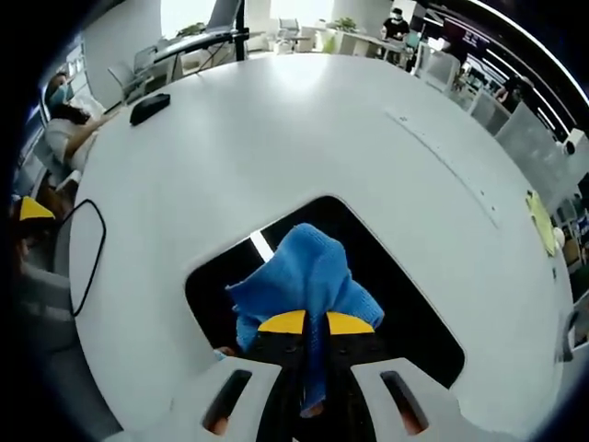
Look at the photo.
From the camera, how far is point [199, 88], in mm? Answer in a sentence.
In camera coordinates, point [199, 88] has a depth of 306 millimeters.
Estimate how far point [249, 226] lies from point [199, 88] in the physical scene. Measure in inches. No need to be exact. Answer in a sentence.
In the real scene, point [199, 88] and point [249, 226] are separated by 15 inches, point to point.
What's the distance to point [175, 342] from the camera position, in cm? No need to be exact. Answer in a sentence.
In camera coordinates, point [175, 342] has a depth of 10 centimeters.
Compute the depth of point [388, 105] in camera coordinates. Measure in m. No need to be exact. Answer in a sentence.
Point [388, 105] sits 0.32 meters from the camera.
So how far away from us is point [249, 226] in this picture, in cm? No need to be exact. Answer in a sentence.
The camera sees point [249, 226] at a depth of 16 centimeters.
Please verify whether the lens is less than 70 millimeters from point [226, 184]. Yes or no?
no
